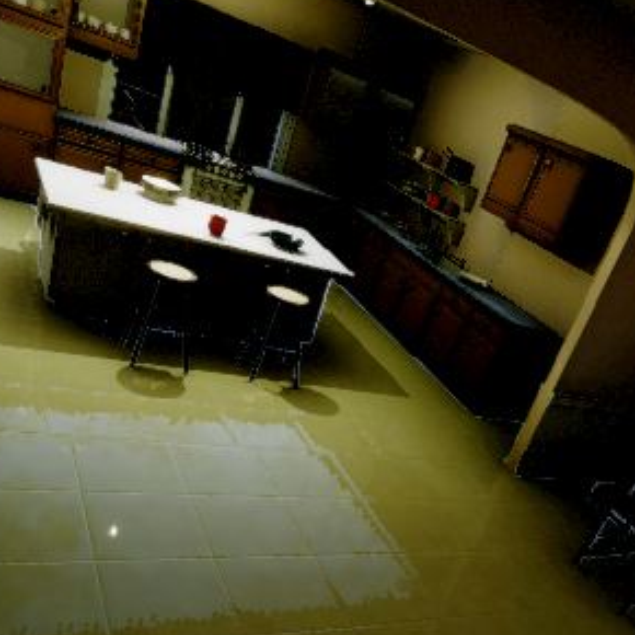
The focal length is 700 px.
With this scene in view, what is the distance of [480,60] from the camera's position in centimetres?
769

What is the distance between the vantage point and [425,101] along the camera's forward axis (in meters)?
8.53

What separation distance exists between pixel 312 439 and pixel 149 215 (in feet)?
6.24

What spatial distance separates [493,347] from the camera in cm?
578

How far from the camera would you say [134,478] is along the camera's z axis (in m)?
3.58

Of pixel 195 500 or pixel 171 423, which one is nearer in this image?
pixel 195 500

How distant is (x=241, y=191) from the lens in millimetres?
8012

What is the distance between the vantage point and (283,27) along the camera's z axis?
8303mm

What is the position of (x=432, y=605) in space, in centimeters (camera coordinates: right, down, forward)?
(56, 142, 322)

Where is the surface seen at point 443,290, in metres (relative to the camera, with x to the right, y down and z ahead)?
(1.19, -0.22, 6.58)

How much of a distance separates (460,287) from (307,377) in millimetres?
1714

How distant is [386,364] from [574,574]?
9.53 ft

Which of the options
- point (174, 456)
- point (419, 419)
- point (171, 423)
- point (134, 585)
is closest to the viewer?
point (134, 585)

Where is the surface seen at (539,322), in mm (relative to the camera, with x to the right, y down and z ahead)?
(1943, 58, 5980)

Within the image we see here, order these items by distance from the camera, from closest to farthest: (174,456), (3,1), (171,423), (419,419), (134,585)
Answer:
1. (134,585)
2. (174,456)
3. (171,423)
4. (419,419)
5. (3,1)

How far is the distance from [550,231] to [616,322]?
1235 millimetres

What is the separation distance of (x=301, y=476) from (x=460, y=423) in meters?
1.99

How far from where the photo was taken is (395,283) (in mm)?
7351

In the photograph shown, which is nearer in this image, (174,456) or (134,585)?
(134,585)

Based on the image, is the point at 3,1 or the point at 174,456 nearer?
the point at 174,456

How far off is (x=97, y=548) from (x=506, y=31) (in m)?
3.08

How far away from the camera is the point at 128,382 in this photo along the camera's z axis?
456 centimetres

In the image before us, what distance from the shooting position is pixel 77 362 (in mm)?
4614
